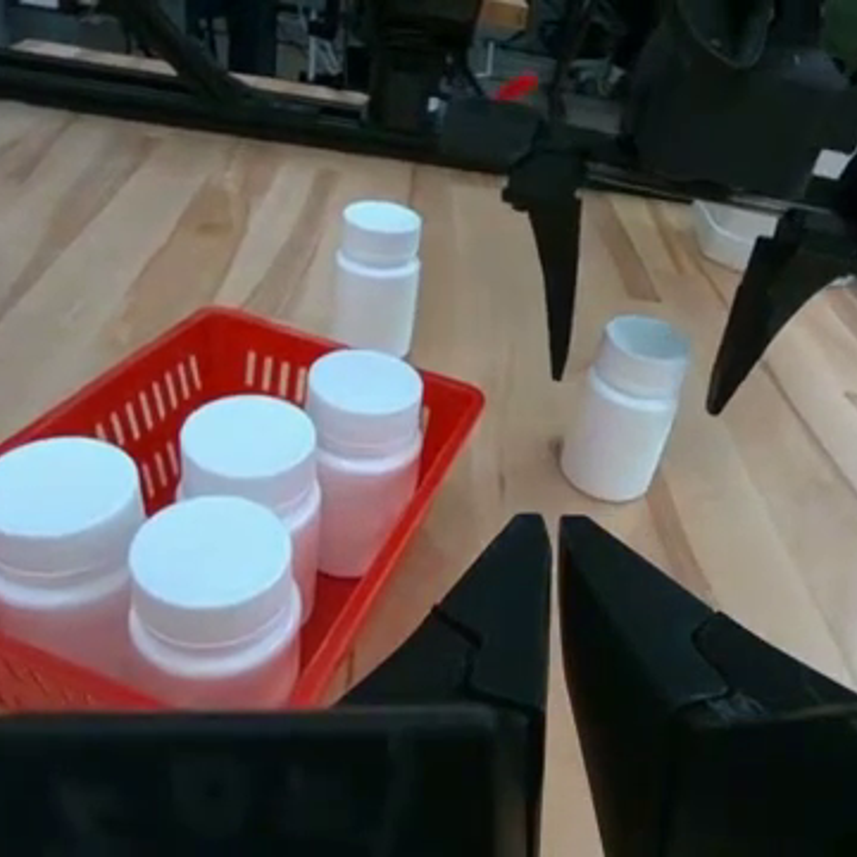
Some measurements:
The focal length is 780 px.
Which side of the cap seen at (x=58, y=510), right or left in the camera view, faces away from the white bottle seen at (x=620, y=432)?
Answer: left
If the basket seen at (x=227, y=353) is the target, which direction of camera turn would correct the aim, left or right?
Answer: left
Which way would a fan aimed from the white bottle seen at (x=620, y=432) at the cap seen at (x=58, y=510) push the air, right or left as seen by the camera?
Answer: left
